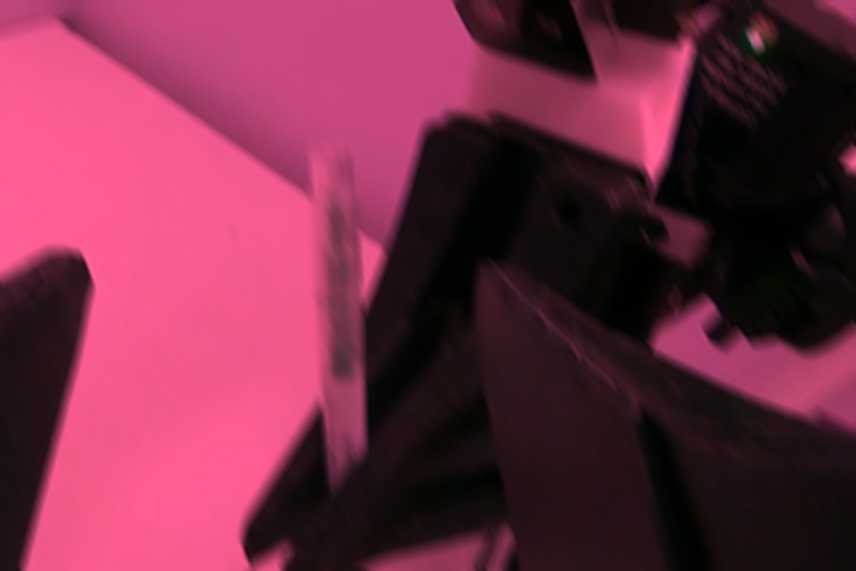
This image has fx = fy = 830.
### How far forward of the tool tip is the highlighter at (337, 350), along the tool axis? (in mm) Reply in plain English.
Projected onto the approach axis, the distance from the fingertips to the highlighter at (337, 350) comes to 7 millimetres.

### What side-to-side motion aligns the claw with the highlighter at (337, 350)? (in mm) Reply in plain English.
The left-right offset of the highlighter at (337, 350) with respect to the end effector is 12 millimetres right.

